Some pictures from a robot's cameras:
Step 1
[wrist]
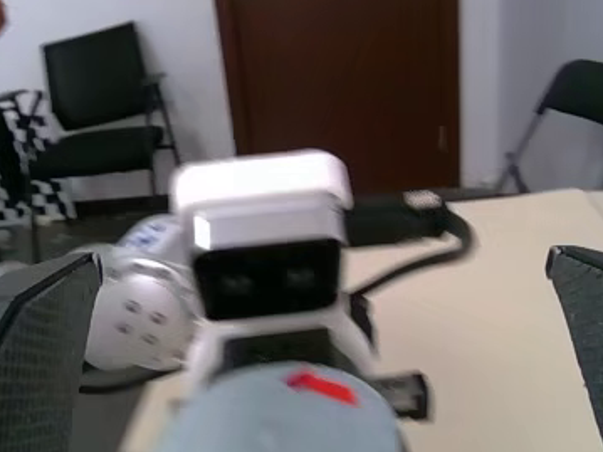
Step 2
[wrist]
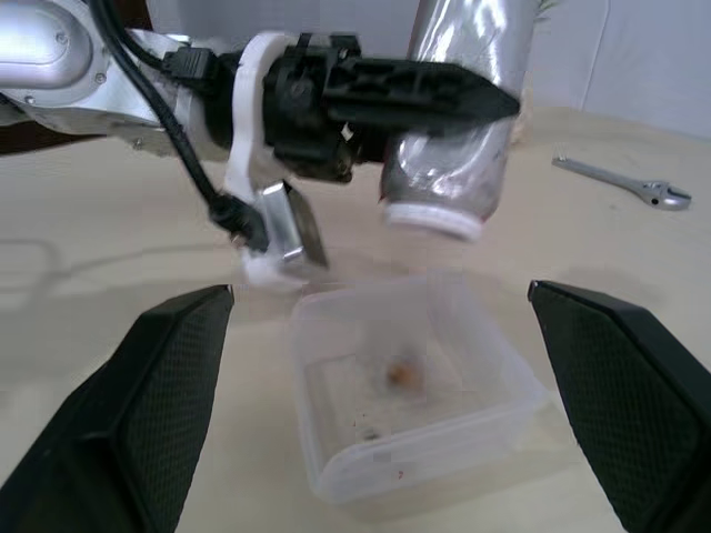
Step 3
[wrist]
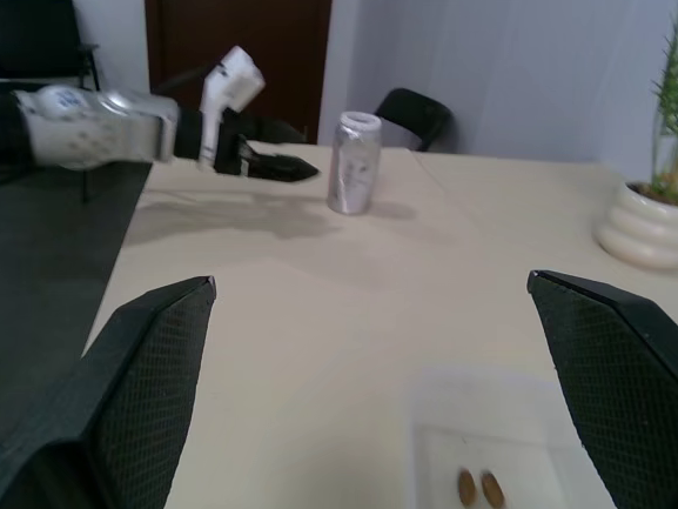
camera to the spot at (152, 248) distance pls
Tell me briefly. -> The spot at (152, 248) sits about 40.9 centimetres away.
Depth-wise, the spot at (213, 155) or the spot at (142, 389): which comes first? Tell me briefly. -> Looks like the spot at (142, 389).
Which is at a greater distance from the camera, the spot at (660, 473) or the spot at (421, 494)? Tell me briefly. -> The spot at (421, 494) is further away.
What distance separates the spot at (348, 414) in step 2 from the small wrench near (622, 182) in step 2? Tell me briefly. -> About 37.6 centimetres apart.
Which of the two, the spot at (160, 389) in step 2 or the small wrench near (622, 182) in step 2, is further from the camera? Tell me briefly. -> The small wrench near (622, 182) in step 2 is the farther one.
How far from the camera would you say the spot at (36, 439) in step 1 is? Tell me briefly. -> 7.6 centimetres or so.
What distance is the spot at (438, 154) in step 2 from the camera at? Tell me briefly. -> Estimated at 16.3 centimetres.
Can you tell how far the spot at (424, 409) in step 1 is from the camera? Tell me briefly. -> Roughly 19.4 centimetres from the viewpoint.
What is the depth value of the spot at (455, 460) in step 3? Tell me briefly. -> The depth is 25.8 centimetres.
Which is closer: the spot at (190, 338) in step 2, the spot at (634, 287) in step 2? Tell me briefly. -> The closer one is the spot at (190, 338) in step 2.
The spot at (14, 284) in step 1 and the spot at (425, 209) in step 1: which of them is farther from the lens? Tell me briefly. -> Looks like the spot at (425, 209) in step 1.
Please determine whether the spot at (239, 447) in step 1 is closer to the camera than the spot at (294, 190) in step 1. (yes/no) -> yes
